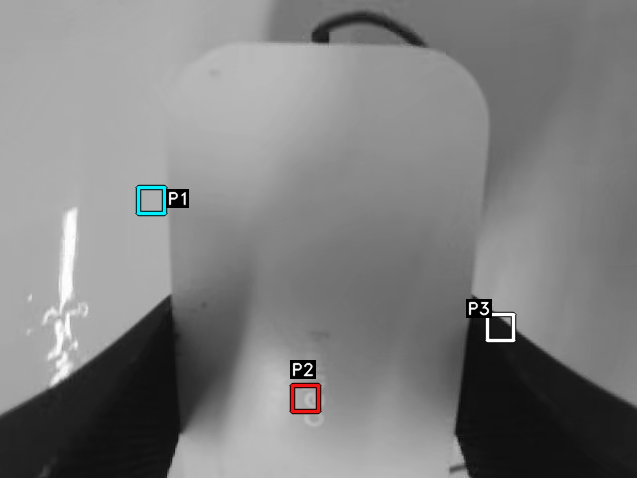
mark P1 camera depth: 17.1 cm
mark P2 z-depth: 10.6 cm
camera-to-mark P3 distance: 9.5 cm
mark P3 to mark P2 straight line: 4.3 cm
